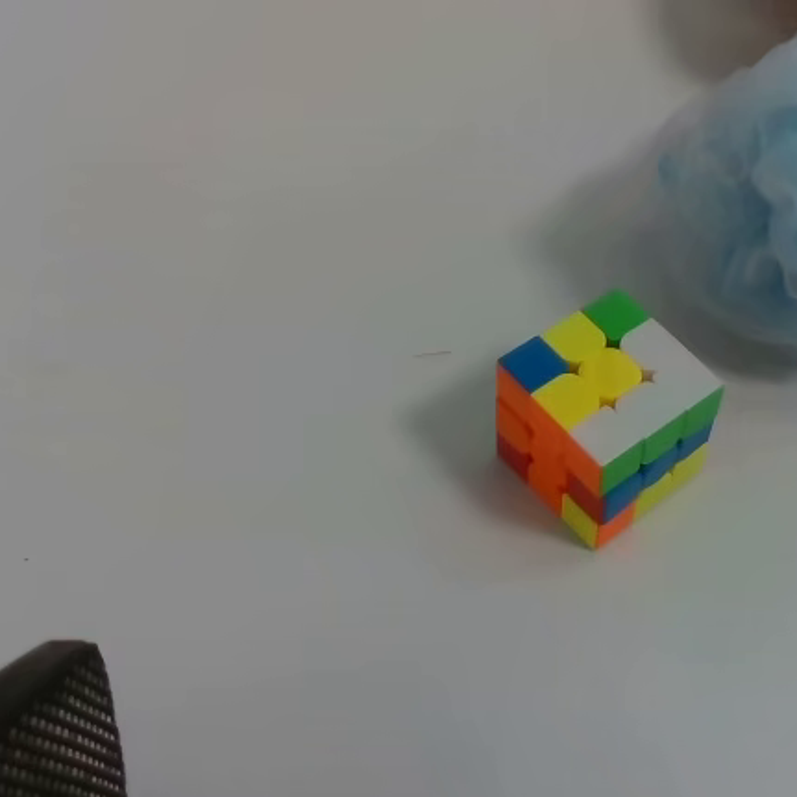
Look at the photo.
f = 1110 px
Q: Distance of the coloured puzzle cube at pixel (600, 416) from the gripper fingertips in mm? No need to be exact. Spell it out.
A: One hundred seventy-one millimetres.
